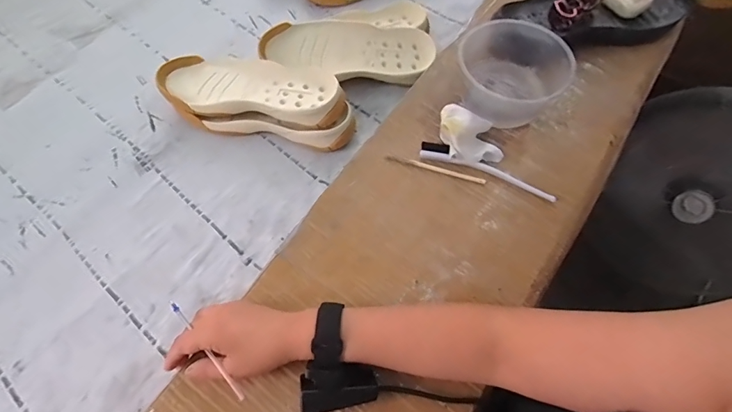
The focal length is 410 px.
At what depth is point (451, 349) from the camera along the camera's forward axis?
358 millimetres

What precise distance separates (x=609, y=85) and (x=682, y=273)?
0.740 m

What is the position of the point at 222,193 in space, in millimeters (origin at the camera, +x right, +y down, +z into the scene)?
(-185, -17, 526)

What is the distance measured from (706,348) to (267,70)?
540 millimetres

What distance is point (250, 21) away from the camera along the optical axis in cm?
67.3

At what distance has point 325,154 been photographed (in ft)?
1.819

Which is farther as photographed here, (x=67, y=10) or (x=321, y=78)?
(x=67, y=10)

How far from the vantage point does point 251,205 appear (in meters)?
0.520

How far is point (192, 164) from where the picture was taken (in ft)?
1.782

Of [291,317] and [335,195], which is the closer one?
[291,317]

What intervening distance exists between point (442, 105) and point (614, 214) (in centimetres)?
77.3

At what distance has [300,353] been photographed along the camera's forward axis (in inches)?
14.72

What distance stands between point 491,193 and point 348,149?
0.199 meters

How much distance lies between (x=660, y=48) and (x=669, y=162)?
18.39 inches

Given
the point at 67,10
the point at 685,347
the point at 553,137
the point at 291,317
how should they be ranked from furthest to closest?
the point at 67,10, the point at 553,137, the point at 291,317, the point at 685,347

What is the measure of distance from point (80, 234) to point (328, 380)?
1.199 feet

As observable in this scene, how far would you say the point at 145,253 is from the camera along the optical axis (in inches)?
19.26

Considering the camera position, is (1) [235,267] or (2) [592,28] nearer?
(1) [235,267]

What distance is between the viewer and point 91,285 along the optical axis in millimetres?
472

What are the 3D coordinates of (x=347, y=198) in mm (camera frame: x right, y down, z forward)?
(-22, -9, 482)

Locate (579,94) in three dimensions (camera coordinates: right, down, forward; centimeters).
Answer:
(29.5, -15.4, 56.3)

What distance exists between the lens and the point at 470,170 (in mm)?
506

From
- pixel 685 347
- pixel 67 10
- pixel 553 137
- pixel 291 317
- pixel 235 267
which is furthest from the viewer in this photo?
pixel 67 10
